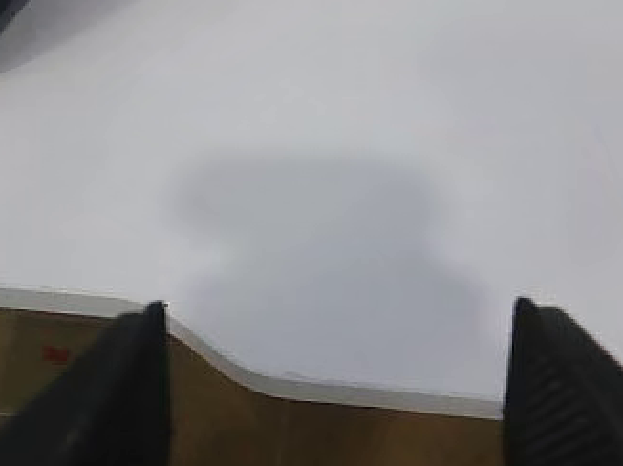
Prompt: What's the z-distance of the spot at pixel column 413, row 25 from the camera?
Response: 42.4cm

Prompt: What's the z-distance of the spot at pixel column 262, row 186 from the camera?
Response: 37.5cm

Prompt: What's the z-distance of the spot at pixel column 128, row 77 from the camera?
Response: 40.3cm

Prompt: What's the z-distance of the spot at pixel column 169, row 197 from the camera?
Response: 37.0cm

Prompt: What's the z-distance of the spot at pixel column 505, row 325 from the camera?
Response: 34.5cm

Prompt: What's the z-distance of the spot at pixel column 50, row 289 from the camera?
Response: 34.8cm

